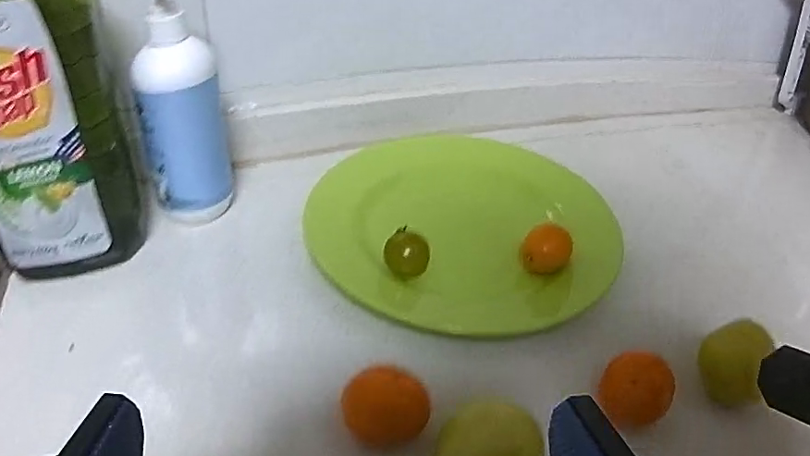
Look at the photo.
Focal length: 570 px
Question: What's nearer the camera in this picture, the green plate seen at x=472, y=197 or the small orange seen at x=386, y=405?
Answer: The small orange

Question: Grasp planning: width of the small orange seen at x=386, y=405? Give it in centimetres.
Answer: 4.1 centimetres

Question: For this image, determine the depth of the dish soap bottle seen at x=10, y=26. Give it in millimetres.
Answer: 254 millimetres

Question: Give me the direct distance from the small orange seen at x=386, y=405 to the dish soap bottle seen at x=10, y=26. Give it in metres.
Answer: 0.278 metres

